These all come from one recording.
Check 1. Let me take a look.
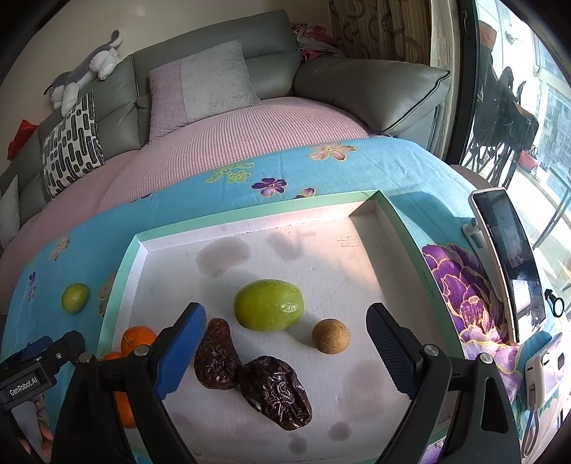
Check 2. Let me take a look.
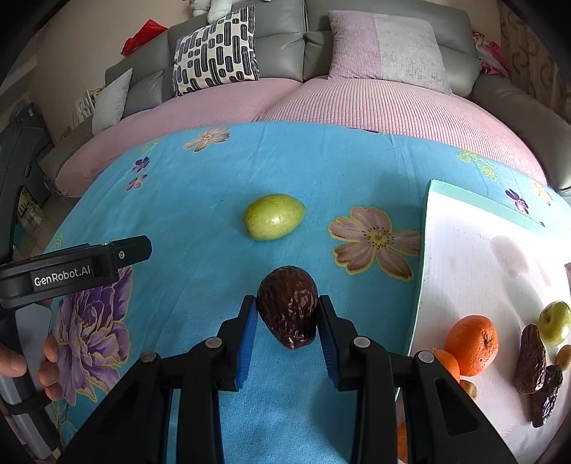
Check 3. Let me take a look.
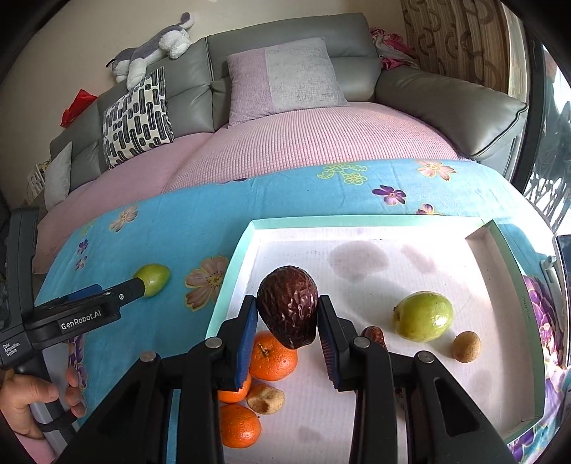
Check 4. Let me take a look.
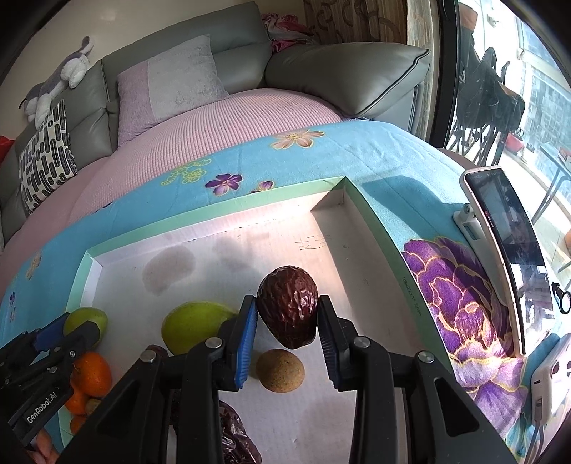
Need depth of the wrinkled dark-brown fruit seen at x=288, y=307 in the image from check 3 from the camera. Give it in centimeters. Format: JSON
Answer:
{"value_cm": 10.4}
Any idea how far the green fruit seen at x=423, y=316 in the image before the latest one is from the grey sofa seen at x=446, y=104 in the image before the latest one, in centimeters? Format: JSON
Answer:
{"value_cm": 60.1}
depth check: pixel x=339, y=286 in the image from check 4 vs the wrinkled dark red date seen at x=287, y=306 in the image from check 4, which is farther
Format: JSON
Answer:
{"value": "pixel x=339, y=286 in the image from check 4"}
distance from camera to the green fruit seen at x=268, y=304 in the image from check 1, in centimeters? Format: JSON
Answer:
{"value_cm": 14.2}
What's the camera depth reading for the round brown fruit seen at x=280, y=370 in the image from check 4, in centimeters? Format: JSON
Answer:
{"value_cm": 10.0}
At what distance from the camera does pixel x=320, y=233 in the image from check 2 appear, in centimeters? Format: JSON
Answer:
{"value_cm": 18.0}
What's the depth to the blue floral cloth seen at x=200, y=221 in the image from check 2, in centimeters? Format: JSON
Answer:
{"value_cm": 20.8}
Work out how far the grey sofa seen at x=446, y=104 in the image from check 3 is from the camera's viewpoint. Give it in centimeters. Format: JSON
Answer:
{"value_cm": 37.1}
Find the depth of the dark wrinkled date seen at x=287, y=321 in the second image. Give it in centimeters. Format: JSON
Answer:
{"value_cm": 10.3}
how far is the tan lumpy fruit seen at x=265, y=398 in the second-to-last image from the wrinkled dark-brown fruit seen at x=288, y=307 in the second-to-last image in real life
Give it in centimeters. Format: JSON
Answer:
{"value_cm": 7.5}
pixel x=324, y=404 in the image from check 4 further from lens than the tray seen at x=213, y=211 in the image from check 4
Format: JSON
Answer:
{"value": false}
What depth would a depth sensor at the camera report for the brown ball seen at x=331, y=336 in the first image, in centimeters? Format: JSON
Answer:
{"value_cm": 13.5}
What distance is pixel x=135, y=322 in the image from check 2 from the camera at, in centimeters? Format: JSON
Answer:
{"value_cm": 14.6}
